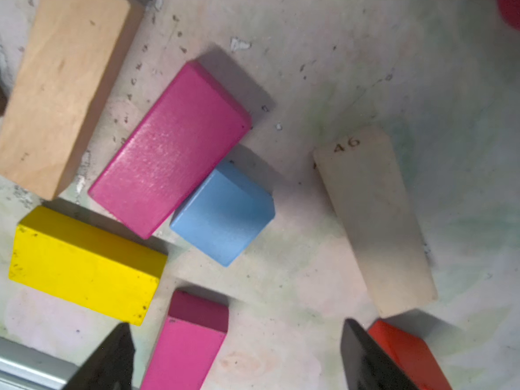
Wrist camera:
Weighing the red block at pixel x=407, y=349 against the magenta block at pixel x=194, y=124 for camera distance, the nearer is the magenta block.
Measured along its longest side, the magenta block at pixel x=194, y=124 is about 60 millimetres.
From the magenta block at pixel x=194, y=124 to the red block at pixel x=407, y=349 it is 136 millimetres.
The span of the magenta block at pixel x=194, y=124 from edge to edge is 28 millimetres.
